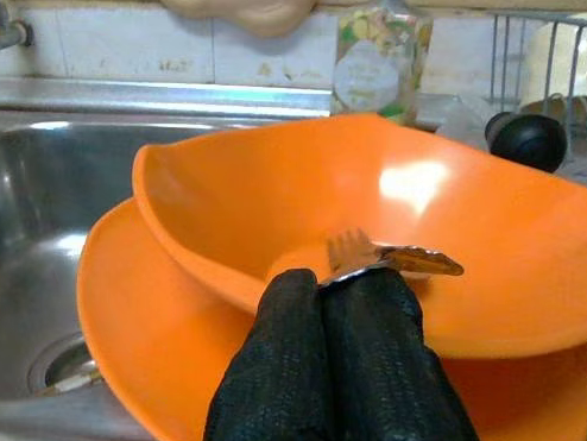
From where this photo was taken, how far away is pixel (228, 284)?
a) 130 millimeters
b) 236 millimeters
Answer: a
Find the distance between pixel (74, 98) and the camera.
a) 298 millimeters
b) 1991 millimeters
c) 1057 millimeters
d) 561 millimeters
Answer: d
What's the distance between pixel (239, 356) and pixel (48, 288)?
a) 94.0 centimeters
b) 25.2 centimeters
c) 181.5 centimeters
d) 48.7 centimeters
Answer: d
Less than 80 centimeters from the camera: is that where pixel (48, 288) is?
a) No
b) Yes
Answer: b
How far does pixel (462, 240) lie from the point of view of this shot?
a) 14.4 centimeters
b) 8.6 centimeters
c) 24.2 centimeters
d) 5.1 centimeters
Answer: c
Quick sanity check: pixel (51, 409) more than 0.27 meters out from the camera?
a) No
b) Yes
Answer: a
